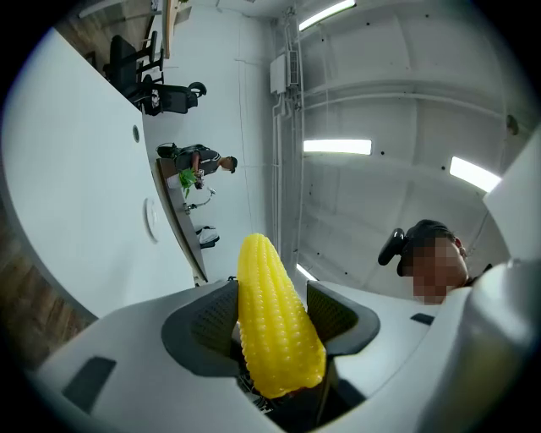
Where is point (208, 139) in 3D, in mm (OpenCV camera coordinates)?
(-1329, -1628, 2281)

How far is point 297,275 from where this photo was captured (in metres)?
4.409

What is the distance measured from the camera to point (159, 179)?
0.681m

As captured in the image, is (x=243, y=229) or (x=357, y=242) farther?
(x=243, y=229)

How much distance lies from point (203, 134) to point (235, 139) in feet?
2.345

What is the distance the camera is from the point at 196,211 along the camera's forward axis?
266.9cm

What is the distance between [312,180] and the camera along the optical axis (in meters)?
3.408

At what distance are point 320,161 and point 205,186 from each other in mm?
2807

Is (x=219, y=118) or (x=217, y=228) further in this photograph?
(x=217, y=228)

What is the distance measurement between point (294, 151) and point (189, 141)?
237.5 centimetres

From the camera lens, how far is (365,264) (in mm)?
2633

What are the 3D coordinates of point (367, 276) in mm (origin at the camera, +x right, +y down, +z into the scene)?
(2396, 1474, 2622)

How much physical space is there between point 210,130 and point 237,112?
2.466 feet

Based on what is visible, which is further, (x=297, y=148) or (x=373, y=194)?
(x=297, y=148)

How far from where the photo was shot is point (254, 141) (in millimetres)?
2837

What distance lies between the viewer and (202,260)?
4.581 ft

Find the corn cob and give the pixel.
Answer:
(275, 325)

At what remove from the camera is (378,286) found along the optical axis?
2.384m
